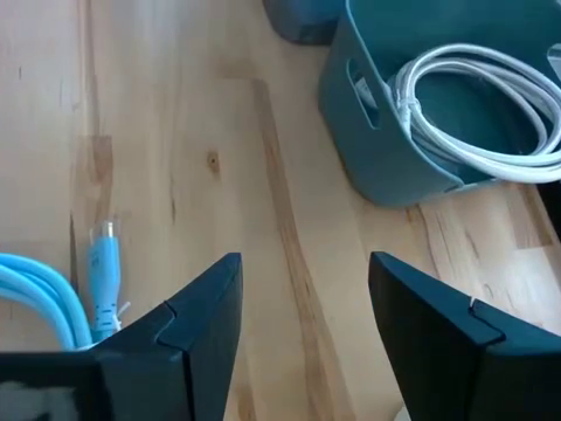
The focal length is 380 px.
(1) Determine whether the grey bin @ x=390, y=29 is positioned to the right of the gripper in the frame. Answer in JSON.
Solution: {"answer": true}
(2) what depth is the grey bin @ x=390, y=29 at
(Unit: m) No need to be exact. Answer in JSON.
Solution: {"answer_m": 0.26}
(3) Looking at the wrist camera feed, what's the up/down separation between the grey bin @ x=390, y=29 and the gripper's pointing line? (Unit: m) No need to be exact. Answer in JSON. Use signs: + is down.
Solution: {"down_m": -0.08}
